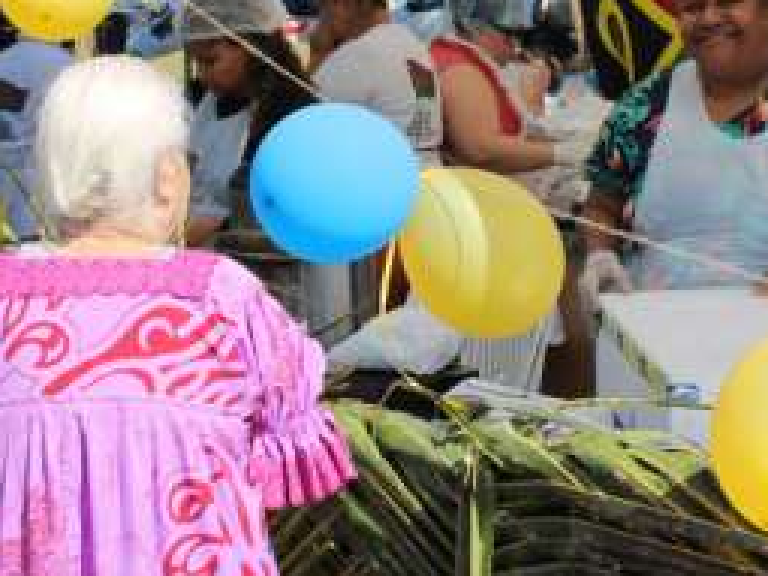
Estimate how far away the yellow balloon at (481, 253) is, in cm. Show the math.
Edges: (480, 170), (480, 338)
Physical size: about 26.8 cm
Size in the image = 338 - 170 = 168 px
Focal length: about 1760 px
Distance = focal length * physical size / size in the image = 1760 * 26.8 / 168 = 280.8 cm
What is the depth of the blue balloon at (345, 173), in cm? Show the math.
Edges: (248, 183), (420, 183)
Physical size: about 24.7 cm
Size in the image = 420 - 248 = 172 px
Distance = focal length * physical size / size in the image = 1760 * 24.7 / 172 = 252.7 cm
